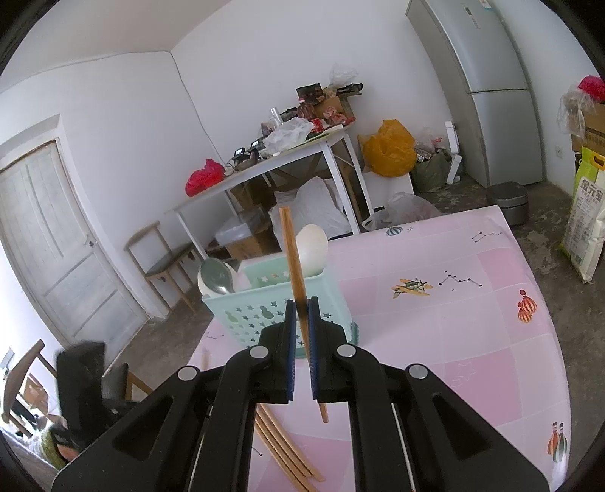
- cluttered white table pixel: (272, 167)
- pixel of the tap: not in frame
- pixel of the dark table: not in view
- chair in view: yes
